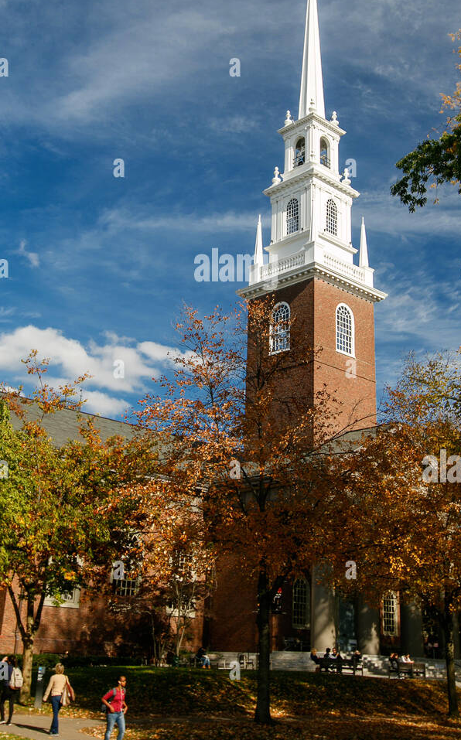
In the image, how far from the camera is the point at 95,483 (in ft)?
81.5

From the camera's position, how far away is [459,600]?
26122 millimetres

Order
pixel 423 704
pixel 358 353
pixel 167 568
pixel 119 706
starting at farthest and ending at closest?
pixel 358 353 → pixel 423 704 → pixel 167 568 → pixel 119 706

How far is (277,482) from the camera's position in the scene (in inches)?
919

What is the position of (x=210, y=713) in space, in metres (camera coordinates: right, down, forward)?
(-0.63, 10.57, 24.93)

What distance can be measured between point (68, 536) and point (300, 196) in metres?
31.6

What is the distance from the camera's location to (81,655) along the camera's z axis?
117 ft

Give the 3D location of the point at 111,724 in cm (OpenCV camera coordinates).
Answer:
(-226, 674, 1541)

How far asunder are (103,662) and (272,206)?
97.8 ft

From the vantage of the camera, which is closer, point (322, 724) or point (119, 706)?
point (119, 706)

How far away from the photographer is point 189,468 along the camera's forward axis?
21399 mm

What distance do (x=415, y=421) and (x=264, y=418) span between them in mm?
6955

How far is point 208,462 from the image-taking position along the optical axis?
2151 centimetres

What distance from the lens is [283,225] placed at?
5014 cm

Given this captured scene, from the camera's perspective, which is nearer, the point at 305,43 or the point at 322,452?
the point at 322,452

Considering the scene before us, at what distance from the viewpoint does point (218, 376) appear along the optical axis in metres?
22.8

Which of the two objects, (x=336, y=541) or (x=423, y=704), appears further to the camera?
(x=423, y=704)

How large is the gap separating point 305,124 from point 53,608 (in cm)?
3331

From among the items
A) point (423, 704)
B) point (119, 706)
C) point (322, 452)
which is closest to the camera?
point (119, 706)

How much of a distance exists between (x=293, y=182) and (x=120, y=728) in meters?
39.4

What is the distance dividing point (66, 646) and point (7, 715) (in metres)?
15.6

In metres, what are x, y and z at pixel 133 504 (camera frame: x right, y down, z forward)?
(-3.03, 4.18, 24.69)

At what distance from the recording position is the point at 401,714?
1084 inches
